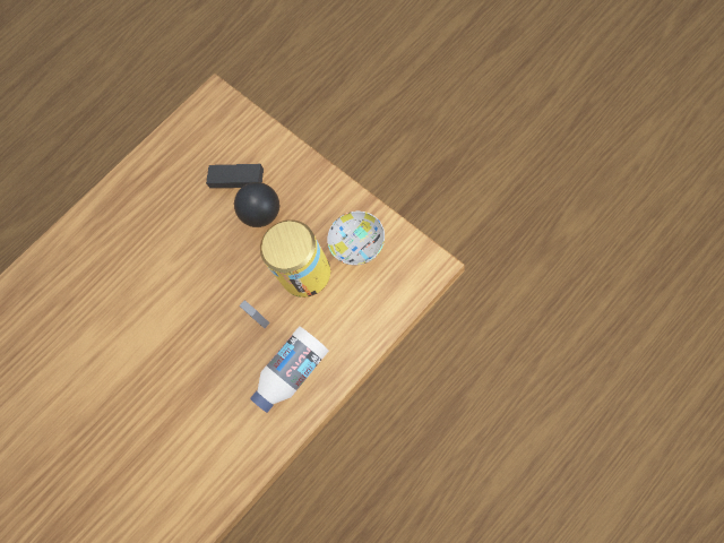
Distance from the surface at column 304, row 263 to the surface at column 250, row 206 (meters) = 0.150 m
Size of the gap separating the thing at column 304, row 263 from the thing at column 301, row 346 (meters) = 0.050 m
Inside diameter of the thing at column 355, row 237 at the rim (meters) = 0.080 m
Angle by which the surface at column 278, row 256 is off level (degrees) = 0 deg
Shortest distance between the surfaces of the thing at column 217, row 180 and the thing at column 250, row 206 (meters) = 0.016 m
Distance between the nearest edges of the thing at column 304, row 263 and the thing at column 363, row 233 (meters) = 0.009 m
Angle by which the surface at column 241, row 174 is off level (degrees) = 0 deg
